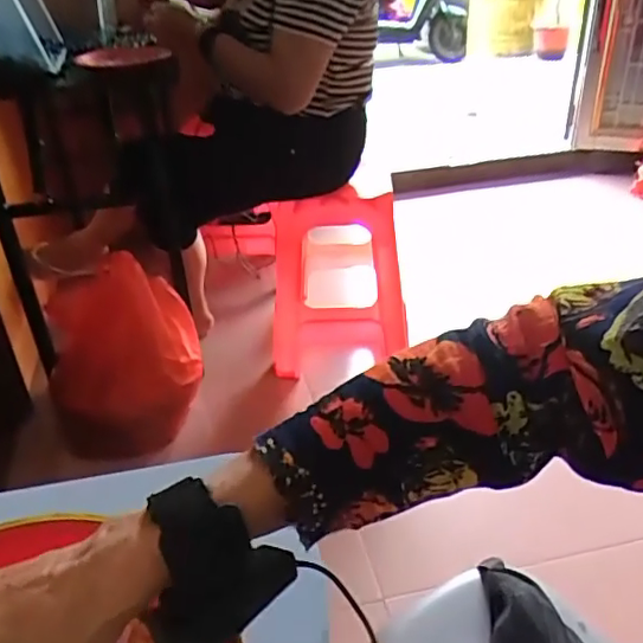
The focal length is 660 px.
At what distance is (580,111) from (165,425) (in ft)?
6.372

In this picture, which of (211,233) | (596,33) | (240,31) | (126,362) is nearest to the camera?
(240,31)

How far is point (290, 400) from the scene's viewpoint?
1.800m

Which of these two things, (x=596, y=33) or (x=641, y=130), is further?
(x=641, y=130)

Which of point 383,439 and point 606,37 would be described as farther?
point 606,37

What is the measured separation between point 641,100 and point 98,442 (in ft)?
7.402

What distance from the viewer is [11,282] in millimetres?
1619

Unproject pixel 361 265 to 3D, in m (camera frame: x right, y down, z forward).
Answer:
(0.122, -0.169, 2.018)

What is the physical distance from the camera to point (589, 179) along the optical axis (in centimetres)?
259.5

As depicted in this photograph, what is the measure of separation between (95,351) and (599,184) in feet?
6.601

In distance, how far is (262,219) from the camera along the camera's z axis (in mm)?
2115

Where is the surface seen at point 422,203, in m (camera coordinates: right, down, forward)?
(0.385, -0.452, 2.551)

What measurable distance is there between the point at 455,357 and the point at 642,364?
7.8cm

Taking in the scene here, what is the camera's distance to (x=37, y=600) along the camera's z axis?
25.1cm

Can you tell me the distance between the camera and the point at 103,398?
1.480m

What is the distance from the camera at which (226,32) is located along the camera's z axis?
1283 millimetres

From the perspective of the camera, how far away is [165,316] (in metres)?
1.503

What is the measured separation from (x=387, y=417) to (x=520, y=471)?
80mm

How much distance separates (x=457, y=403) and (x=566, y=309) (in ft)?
0.211

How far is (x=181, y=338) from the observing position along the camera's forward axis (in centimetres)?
153.7

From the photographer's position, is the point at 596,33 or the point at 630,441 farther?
the point at 596,33

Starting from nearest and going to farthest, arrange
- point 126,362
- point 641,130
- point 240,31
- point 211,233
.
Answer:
1. point 240,31
2. point 126,362
3. point 211,233
4. point 641,130

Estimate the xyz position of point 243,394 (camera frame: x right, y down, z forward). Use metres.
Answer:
(-0.211, 0.198, 1.781)
